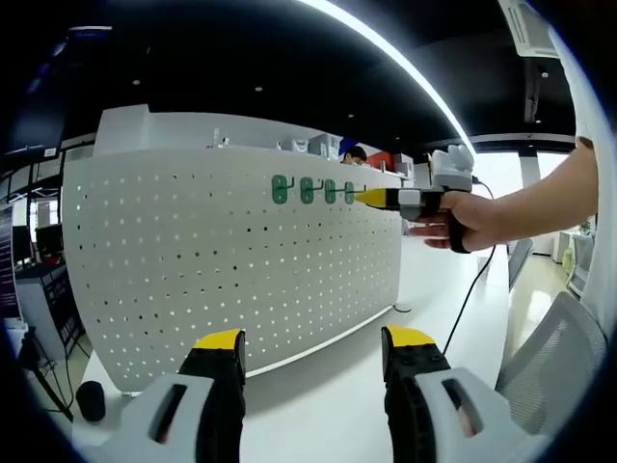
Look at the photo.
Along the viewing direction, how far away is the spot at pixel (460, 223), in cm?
That's 25 cm.
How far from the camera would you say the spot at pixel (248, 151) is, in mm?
268 mm.
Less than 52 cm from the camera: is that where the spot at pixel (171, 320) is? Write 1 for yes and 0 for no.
1
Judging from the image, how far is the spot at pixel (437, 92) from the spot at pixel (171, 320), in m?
About 3.15 m.
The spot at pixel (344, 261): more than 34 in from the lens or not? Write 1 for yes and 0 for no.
0
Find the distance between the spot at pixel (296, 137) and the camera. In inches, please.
Estimated at 122 in.
